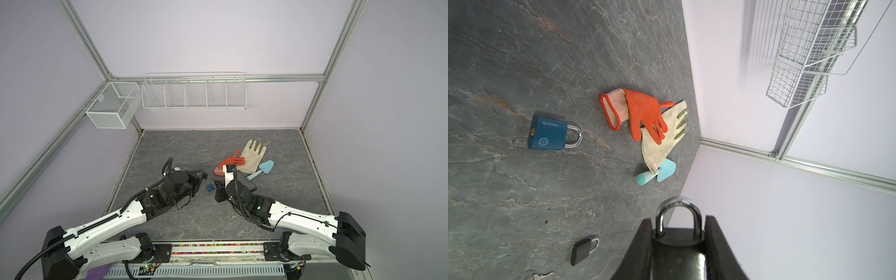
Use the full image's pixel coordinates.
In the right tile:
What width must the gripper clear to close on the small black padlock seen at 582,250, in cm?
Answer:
About 3.5cm
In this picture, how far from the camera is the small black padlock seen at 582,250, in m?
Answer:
About 0.279m
